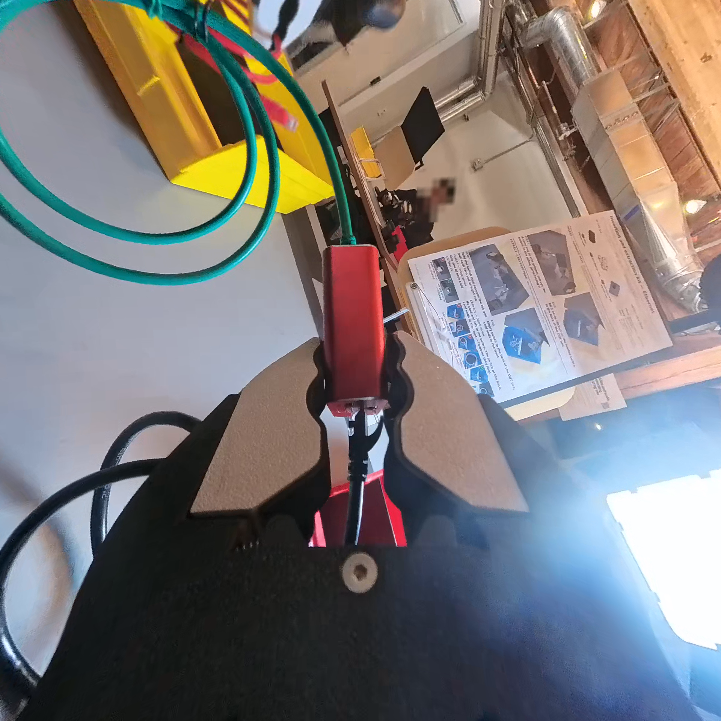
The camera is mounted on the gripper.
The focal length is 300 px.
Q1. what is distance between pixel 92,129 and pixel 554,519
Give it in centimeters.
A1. Just about 35.8 cm.

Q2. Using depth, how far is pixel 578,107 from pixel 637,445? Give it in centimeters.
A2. Best guess: 376.4 cm.

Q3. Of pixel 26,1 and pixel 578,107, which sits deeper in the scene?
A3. It would be pixel 578,107.

